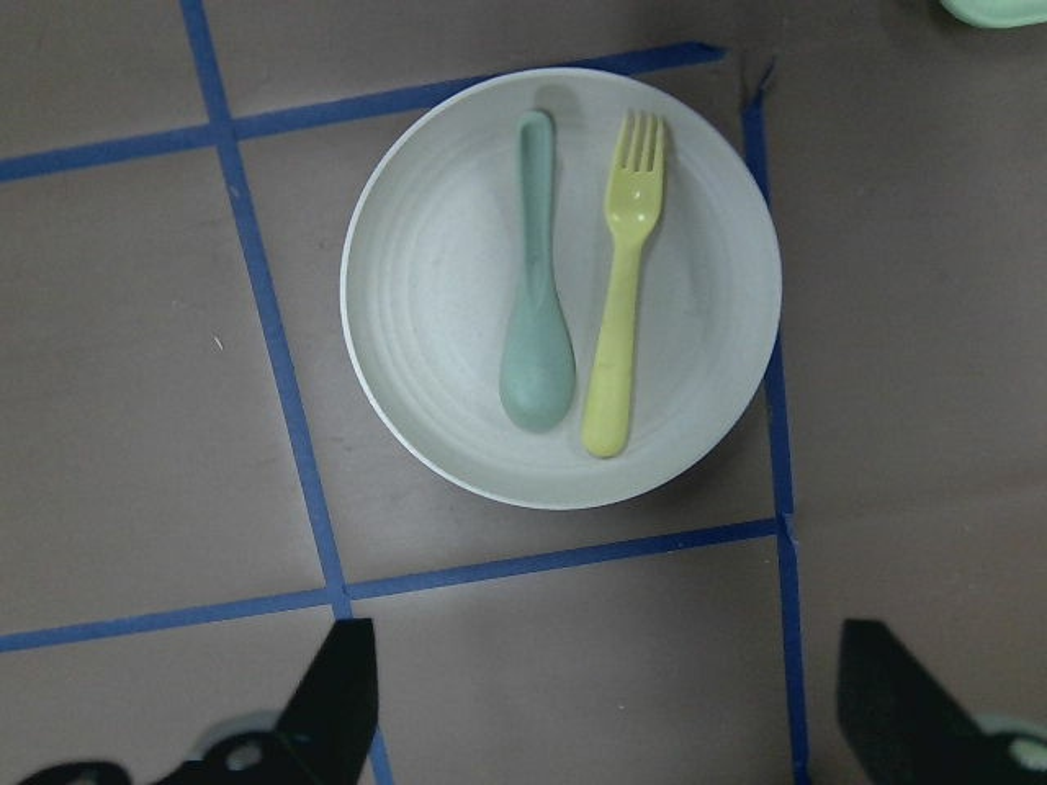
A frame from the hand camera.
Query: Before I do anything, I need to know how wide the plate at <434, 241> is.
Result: Approx. 19.9 cm
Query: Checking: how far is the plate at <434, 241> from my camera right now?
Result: Approx. 35.5 cm
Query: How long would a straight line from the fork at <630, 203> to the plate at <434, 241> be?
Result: Approx. 9.2 cm
